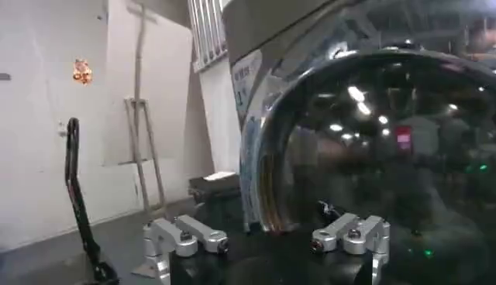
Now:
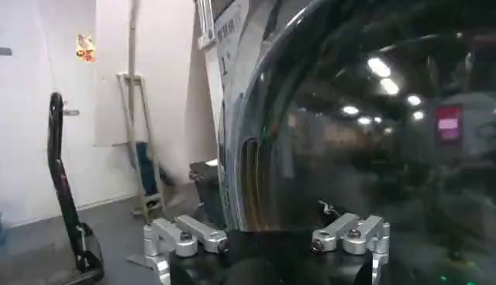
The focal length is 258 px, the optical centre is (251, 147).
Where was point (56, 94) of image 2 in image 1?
[76, 119]
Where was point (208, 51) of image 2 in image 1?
[202, 74]
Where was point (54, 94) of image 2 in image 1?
[74, 119]
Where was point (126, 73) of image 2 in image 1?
[132, 97]
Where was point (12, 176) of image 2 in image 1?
[7, 198]
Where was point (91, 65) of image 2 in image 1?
[88, 88]
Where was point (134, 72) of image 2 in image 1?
[139, 96]
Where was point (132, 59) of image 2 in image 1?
[138, 84]
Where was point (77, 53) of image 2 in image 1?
[74, 76]
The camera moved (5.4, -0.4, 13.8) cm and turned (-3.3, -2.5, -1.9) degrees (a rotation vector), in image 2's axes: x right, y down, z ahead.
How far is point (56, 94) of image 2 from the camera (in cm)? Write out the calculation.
Match in image 1: (76, 119)
Lens distortion: small
Without the rotation = (76, 119) rotated by (3.3, 2.5, 1.9) degrees = (92, 99)
Shift in x = 92 - 56 = 36 px
Pixels from centre = 92 - 251 = -159 px
Depth = (focal length * move right - pixels from centre * move ahead) / shift = (258 * 5.4 - (-159) * 13.8) / 36 = (1393.2 - (-2194.2)) / 36 = 3587.4 / 36 = 99.7 cm
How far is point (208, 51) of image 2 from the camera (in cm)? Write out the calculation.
Match in image 1: (202, 74)
Lens distortion: small
Without the rotation = (202, 74) rotated by (3.3, 2.5, 1.9) degrees = (216, 57)
Shift in x = 216 - 208 = 8 px, too small to triangulate
Depth by eye ≈ 216.4 cm
